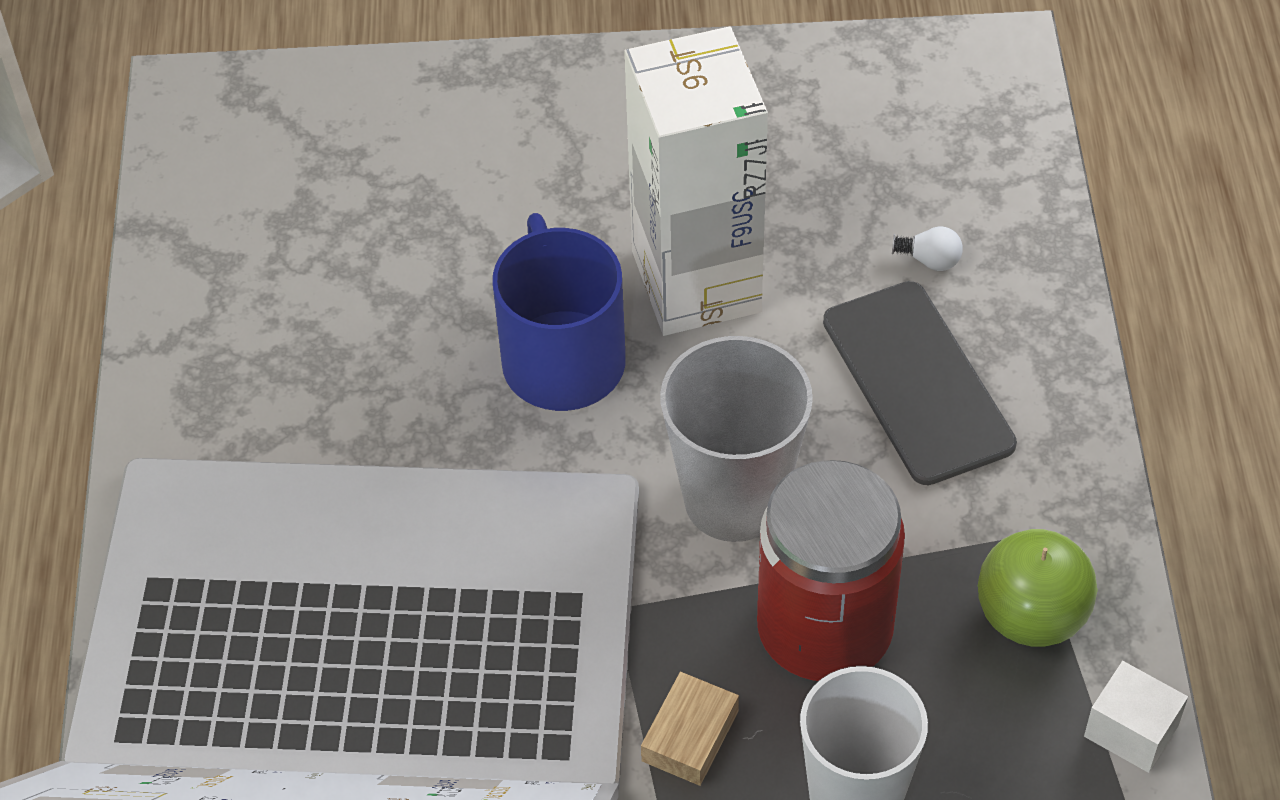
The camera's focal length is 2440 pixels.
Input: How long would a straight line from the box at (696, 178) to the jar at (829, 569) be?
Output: Looks like 0.27 m.
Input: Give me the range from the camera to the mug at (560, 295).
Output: It's 1.58 m away.
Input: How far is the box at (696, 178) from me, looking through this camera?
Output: The depth is 1.47 m.
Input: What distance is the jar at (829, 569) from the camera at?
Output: The jar at (829, 569) sits about 1.33 m away.
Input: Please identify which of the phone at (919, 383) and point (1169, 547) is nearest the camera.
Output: It looks like the phone at (919, 383) is nearer.
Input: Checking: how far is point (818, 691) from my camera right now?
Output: I'd say 1.31 m.
